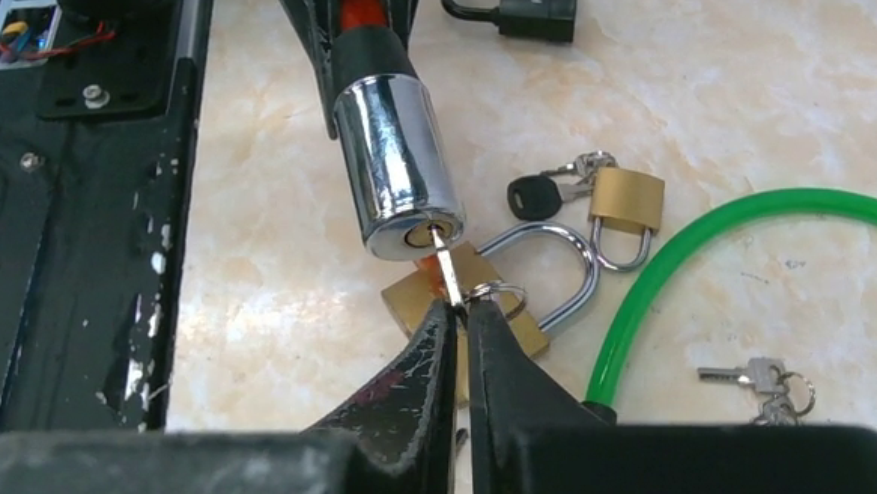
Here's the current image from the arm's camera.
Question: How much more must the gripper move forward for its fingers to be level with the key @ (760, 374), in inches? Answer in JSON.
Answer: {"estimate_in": 2.4}

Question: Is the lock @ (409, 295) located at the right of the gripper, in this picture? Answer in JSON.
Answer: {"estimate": false}

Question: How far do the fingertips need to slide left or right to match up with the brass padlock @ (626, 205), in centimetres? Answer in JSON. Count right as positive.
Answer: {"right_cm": 7.6}

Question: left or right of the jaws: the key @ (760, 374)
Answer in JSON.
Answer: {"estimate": "right"}

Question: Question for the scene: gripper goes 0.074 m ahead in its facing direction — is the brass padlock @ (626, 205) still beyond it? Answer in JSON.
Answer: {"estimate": true}

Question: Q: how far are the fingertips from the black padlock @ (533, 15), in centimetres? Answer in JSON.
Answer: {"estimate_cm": 29.3}

